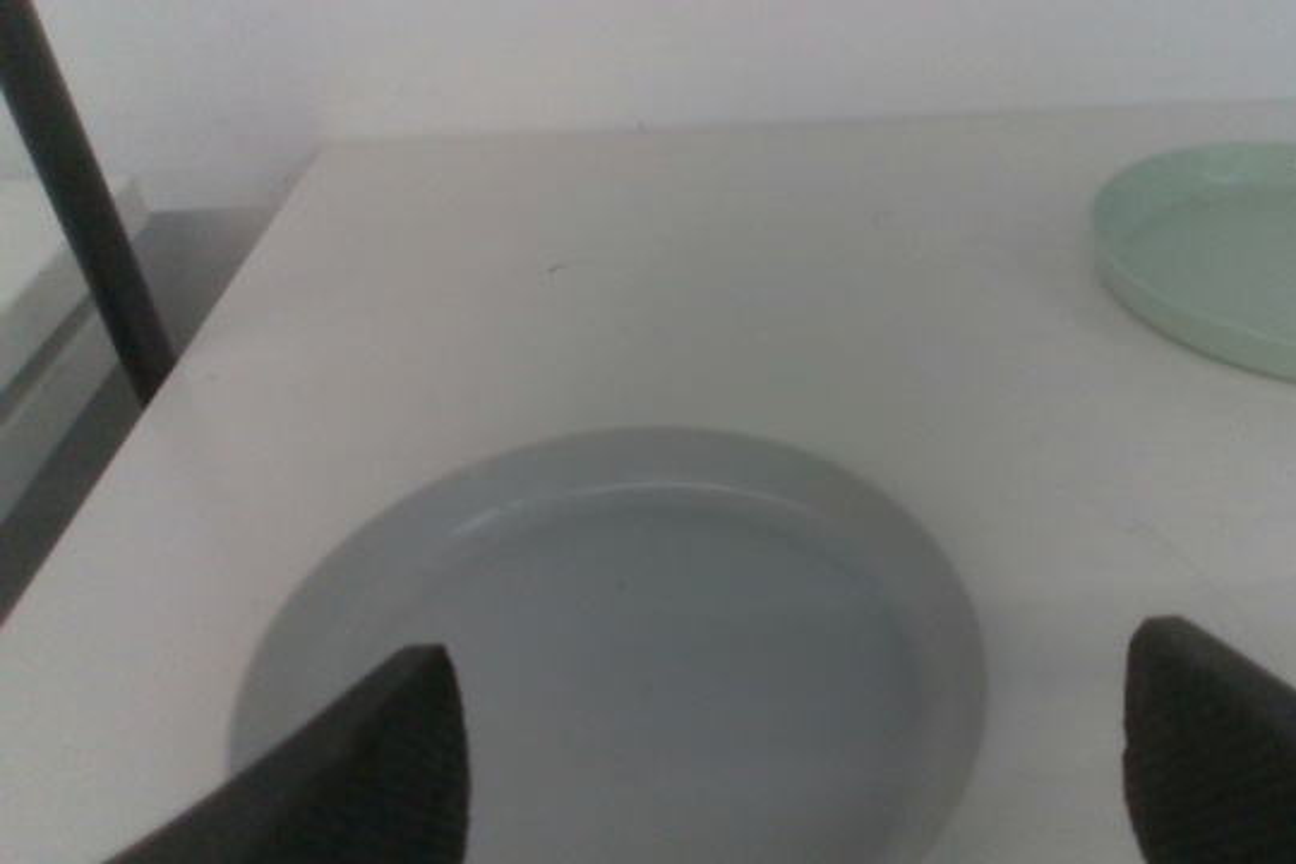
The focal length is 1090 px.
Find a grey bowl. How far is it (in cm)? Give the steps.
Position in the image: (627, 637)
Opposite edges: (260, 645), (980, 645)
Apparent span = 980 - 260 = 720 px
Real span ~ 19.5 cm
Distance from the camera = focal length * real span / apparent span = 1090 * 19.5 / 720 = 29.5 cm
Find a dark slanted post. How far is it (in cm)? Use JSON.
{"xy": [87, 205], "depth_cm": 39.6}
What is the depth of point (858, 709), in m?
0.280
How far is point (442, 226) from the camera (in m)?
0.520
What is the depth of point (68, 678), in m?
0.295
